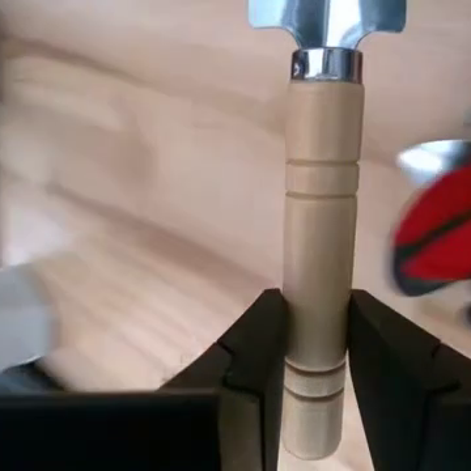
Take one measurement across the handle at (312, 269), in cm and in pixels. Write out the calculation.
True size ~ 1.6 cm
Opposite edges: (285, 268), (351, 271)
Size in pixels = sqrt((351 - 285)**2 + (271 - 268)**2) = 66 px
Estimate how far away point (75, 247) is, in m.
0.459
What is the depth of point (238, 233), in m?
0.338
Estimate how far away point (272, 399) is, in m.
0.075
